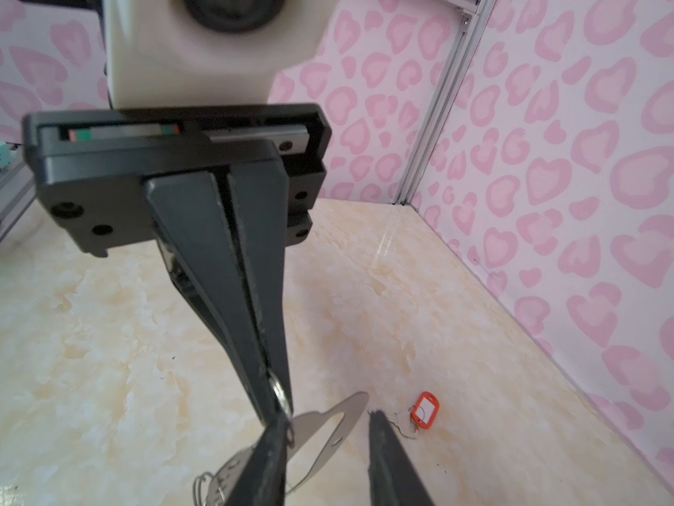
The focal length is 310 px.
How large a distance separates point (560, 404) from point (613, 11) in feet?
1.657

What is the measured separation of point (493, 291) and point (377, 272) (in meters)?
0.236

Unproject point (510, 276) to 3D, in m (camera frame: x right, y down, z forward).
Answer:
(0.309, 0.039, 0.558)

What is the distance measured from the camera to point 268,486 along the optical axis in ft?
0.217

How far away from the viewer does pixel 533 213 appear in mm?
525

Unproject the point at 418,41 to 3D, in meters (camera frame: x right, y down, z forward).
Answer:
(0.166, -0.407, 0.636)

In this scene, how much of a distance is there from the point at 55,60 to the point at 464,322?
2.473ft

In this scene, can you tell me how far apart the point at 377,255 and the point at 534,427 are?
0.306 metres

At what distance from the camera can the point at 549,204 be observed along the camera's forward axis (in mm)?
504

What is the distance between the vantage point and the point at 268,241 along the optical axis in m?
0.102

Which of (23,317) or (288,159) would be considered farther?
(23,317)

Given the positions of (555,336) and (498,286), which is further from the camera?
(498,286)

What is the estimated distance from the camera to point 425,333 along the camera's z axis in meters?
0.431

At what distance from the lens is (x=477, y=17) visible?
613mm

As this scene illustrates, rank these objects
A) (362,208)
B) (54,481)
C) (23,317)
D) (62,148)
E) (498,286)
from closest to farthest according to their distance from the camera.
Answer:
(62,148)
(54,481)
(23,317)
(498,286)
(362,208)

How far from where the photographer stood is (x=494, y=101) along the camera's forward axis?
0.602 m

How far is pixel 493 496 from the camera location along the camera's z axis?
0.943ft

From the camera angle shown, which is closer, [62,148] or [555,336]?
[62,148]

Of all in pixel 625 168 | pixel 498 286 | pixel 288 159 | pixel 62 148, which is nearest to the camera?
pixel 62 148

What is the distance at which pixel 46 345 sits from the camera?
0.278 metres

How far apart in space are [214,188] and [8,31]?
0.644 metres

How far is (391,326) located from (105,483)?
1.072ft

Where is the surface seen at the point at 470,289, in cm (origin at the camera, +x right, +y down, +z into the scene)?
(23.5, 6.0, 55.0)
